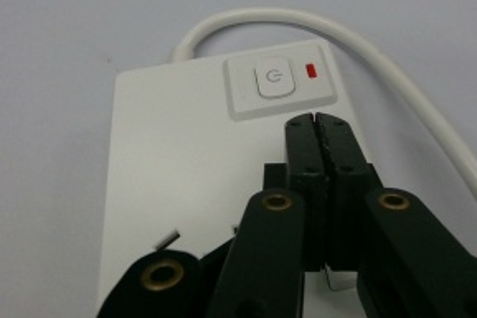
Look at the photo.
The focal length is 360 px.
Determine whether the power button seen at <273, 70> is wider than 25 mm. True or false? false
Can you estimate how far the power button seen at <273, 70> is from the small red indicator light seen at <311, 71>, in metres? 0.014 m
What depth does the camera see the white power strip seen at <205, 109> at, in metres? 0.126 m
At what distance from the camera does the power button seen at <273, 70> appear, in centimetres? 13.1 cm
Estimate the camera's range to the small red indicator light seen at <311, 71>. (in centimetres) 13.1 cm
